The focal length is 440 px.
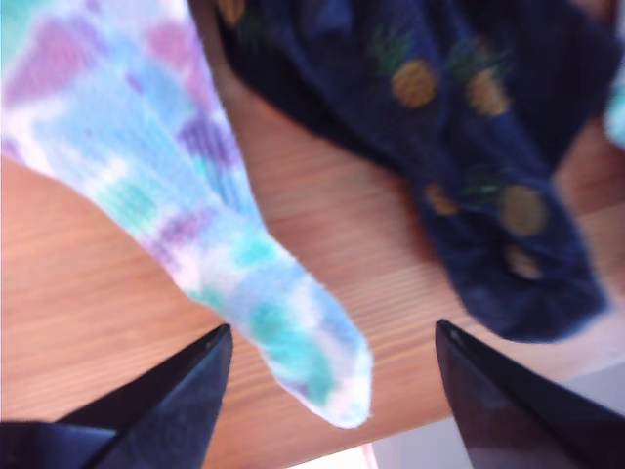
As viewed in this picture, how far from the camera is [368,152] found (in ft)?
0.531

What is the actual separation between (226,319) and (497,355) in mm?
71

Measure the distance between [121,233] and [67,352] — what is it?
5.5cm

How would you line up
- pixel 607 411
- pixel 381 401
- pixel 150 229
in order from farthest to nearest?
pixel 381 401
pixel 150 229
pixel 607 411

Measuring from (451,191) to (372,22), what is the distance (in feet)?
0.180

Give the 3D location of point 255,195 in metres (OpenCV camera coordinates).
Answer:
(-0.024, -0.017, 0.168)

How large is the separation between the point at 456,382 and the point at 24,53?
14.7 centimetres

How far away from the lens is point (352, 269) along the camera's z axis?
184mm

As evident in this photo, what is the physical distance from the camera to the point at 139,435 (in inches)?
3.16

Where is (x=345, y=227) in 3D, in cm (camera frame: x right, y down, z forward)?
(1.0, -0.5, 17.7)

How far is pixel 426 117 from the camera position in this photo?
137 millimetres

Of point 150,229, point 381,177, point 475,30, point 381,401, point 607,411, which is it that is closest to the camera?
point 607,411

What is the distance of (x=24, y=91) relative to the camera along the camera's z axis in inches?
4.78

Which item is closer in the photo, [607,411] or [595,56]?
[607,411]

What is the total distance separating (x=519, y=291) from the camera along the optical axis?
159 millimetres

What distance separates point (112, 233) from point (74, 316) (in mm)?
38

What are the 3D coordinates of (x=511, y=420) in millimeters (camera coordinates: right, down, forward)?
(38, 36, 88)

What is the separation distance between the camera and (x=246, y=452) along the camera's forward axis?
0.673 feet

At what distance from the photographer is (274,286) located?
121mm

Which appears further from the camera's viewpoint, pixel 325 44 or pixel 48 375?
pixel 48 375

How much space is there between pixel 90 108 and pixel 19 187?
0.184ft

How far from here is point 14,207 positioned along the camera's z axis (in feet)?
0.514

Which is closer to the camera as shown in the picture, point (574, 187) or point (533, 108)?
point (533, 108)
